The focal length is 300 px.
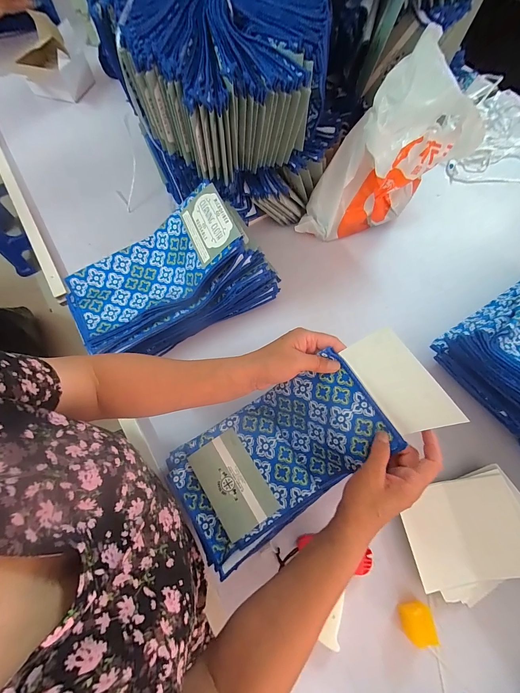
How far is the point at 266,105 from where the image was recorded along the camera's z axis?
0.392m

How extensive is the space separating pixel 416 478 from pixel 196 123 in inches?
20.07

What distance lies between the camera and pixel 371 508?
31.1 centimetres

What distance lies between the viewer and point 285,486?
380 millimetres

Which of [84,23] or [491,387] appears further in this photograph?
[84,23]

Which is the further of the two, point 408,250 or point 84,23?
point 84,23

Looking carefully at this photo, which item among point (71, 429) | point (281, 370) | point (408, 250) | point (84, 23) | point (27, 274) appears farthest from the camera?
point (27, 274)

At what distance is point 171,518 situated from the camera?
0.273 m

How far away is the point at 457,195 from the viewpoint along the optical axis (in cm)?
65.5

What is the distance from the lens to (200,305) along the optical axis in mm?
490

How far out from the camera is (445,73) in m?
0.338

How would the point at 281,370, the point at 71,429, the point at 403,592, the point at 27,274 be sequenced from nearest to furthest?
1. the point at 71,429
2. the point at 281,370
3. the point at 403,592
4. the point at 27,274

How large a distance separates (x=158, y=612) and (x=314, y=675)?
0.307 m

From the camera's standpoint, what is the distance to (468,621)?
391mm

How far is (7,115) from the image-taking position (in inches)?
33.33

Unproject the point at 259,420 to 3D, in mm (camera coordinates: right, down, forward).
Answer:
(-1, 104, 417)

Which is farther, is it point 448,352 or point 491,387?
point 448,352

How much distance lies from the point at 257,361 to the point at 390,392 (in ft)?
0.502

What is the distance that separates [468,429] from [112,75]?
121.0cm

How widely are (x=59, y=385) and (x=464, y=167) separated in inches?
34.33

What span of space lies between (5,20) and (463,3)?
46.36 inches

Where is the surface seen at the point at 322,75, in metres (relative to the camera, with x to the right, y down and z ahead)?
(0.085, -0.367, 0.403)

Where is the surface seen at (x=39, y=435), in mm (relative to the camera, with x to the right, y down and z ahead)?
(-167, 67, 225)
